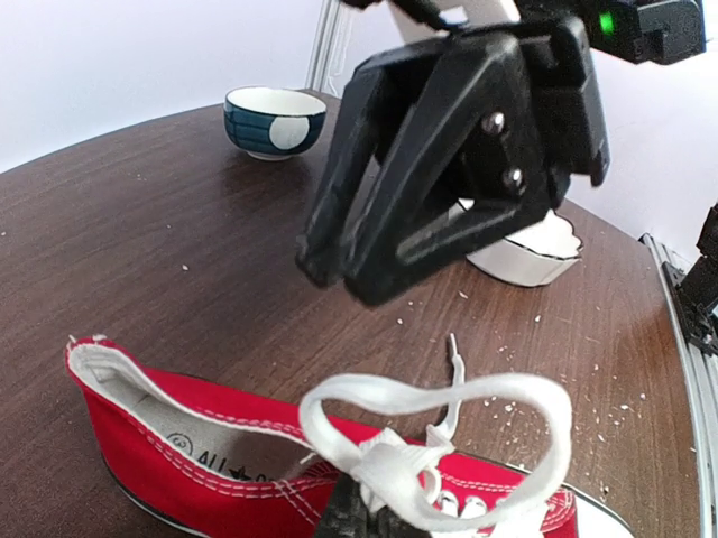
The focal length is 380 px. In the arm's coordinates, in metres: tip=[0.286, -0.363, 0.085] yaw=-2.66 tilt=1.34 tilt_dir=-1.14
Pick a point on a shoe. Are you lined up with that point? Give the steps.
Shoe: at (218, 460)
Spot straight below the gripper: (334, 535)
Gap right in the image ≈ -0.047 m
Gap up in the image ≈ 0.008 m
Image right, in the arm's axes = (cos(yaw), sin(yaw)) = (cos(-2.66), sin(-2.66)) = (-0.886, -0.463)
Image up, in the arm's axes = (-sin(yaw), cos(yaw)) = (0.463, -0.886)
Move = gap right × image right + gap up × image up = -0.047 × (-0.886, -0.463) + 0.008 × (0.463, -0.886) = (0.045, 0.015) m
Target = tip + move = (0.286, -0.363) + (0.045, 0.015) = (0.331, -0.348) m
Length of the move = √(0.045² + 0.015²) = 0.047 m
Lined up (within 0.02 m)? 0.047 ≥ 0.02, so no
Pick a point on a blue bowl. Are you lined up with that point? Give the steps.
Blue bowl: at (275, 123)
Spot straight below the gripper: (334, 535)
Gap right in the image ≈ -0.096 m
Gap up in the image ≈ 0.314 m
Image right, in the arm's axes = (cos(yaw), sin(yaw)) = (cos(-2.66), sin(-2.66)) = (-0.886, -0.463)
Image up, in the arm's axes = (-sin(yaw), cos(yaw)) = (0.463, -0.886)
Move = gap right × image right + gap up × image up = -0.096 × (-0.886, -0.463) + 0.314 × (0.463, -0.886) = (0.230, -0.234) m
Target = tip + move = (0.286, -0.363) + (0.230, -0.234) = (0.516, -0.597) m
Length of the move = √(0.230² + (-0.234)²) = 0.328 m
Lined up (within 0.02 m)? 0.328 ≥ 0.02, so no
